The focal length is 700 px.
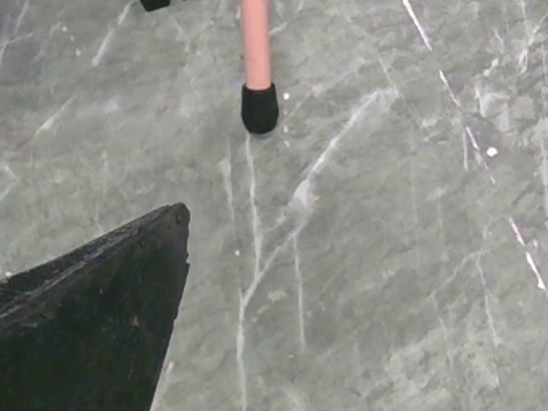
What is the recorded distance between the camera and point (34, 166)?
1.201ft

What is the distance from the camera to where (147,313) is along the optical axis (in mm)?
137

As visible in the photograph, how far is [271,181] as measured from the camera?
382mm

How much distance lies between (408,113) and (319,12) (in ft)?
0.275

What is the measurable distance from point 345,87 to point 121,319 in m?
0.304

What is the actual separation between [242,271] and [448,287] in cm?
11.1

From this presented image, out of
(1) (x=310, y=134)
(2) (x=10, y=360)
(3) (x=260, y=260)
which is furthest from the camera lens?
(1) (x=310, y=134)

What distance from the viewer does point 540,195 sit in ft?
1.325

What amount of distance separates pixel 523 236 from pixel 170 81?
218 mm

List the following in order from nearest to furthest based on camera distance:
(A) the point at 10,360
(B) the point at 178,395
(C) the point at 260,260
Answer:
(A) the point at 10,360 → (B) the point at 178,395 → (C) the point at 260,260

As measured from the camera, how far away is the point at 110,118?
380mm

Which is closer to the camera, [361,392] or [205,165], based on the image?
[361,392]

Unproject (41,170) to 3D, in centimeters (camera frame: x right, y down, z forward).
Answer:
(-11.0, -1.8, 36.6)

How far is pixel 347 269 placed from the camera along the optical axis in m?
0.371

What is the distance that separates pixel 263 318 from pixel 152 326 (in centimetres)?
22.0

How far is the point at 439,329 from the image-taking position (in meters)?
0.367

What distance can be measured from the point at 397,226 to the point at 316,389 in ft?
0.316

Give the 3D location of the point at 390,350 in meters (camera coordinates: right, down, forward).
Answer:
(0.061, 0.074, 0.360)

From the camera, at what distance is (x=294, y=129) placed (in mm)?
394

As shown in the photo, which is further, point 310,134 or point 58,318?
point 310,134

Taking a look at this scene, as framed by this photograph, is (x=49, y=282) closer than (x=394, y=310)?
Yes

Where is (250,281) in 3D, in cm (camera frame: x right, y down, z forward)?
(-1.0, 3.7, 36.2)

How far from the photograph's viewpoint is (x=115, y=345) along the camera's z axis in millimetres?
124
